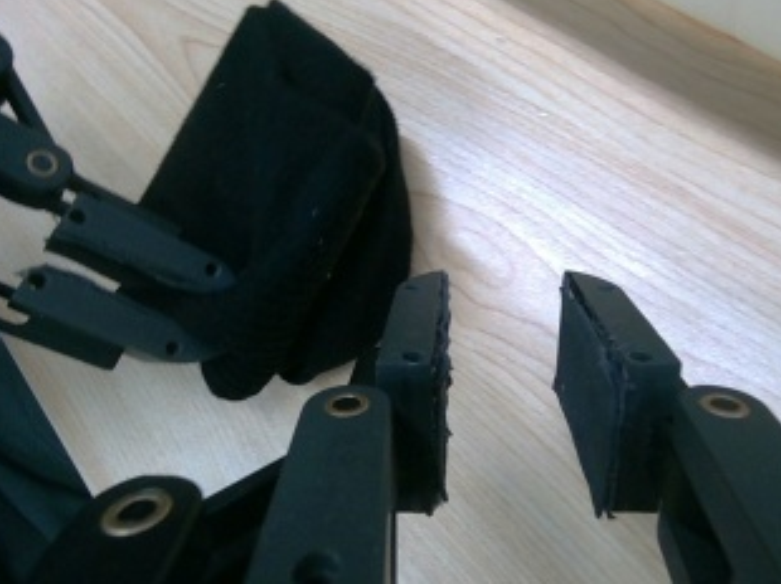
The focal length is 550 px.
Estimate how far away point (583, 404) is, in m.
0.086
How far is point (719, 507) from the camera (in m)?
0.056
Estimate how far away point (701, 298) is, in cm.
13.2
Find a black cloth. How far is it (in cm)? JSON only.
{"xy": [278, 187], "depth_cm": 12.9}
